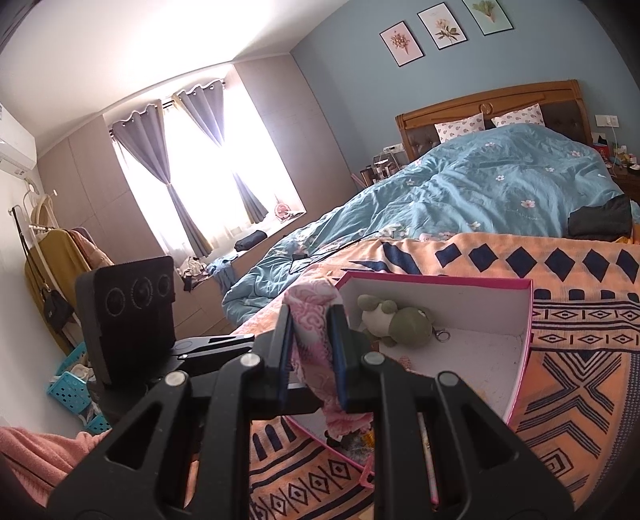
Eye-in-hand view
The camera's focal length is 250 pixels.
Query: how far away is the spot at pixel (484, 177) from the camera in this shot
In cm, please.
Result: 93.9cm
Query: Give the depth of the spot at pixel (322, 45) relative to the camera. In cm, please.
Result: 201.6cm
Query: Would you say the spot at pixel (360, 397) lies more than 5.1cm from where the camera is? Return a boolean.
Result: true
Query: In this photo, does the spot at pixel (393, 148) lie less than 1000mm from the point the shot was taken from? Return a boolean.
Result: false
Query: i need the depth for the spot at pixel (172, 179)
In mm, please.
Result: 2090mm
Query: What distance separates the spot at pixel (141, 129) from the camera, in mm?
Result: 1819mm
